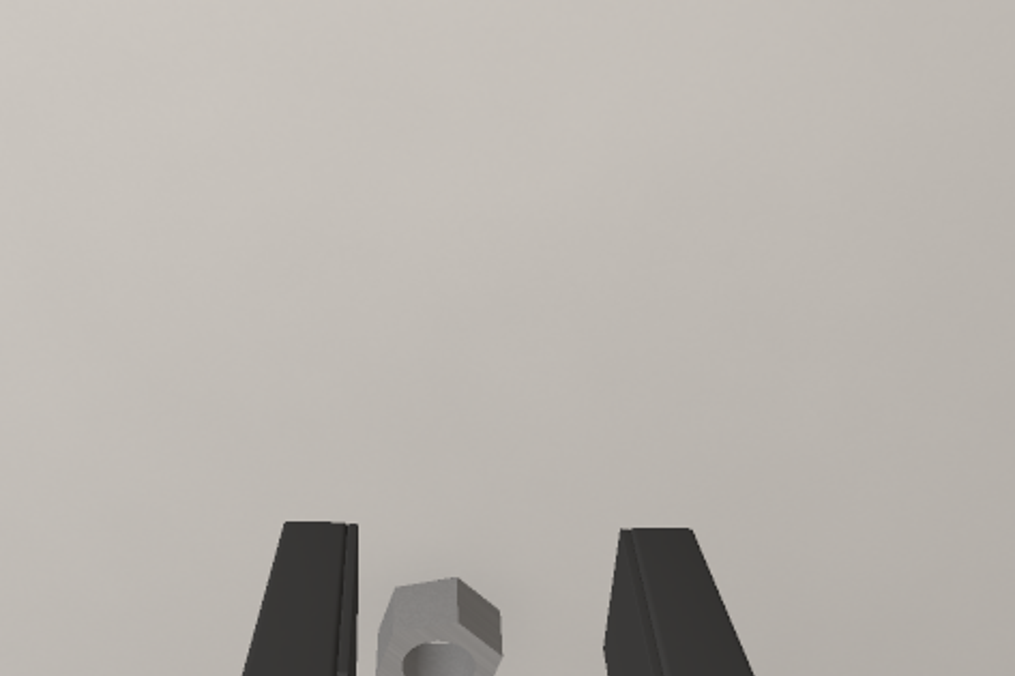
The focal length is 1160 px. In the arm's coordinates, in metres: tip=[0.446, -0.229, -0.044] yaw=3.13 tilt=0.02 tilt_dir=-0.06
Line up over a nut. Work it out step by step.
Nut: pixel (438, 621)
Where the gripper would land: (476, 401)
Offset right in the image ~ -0.004 m
Offset up in the image ~ -0.032 m
Image right, in the arm's axes = (cos(yaw), sin(yaw)) = (cos(3.13), sin(3.13)) = (-1.000, 0.012)
Image up, in the arm's axes = (-sin(yaw), cos(yaw)) = (-0.012, -1.000)
Move = offset right * image right + offset up * image up = -0.004 * (-1.000, 0.012) + (-0.032) * (-0.012, -1.000) = (0.004, 0.032) m
Goal = tip + move = (0.446, -0.229) + (0.004, 0.032) = (0.450, -0.197) m
Length of the move = sqrt(0.004**2 + 0.032**2) = 0.032 m
Lined up before moving (within 0.02 m)? 0.032 >= 0.02, so no
